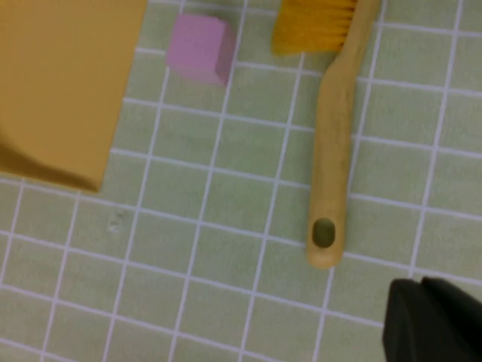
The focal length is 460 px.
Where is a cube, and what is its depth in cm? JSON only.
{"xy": [203, 41], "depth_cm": 29.4}
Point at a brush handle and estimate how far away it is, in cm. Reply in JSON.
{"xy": [327, 216], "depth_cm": 28.3}
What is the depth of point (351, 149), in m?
0.304
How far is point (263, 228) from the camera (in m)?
0.311
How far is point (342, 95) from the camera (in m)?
0.292
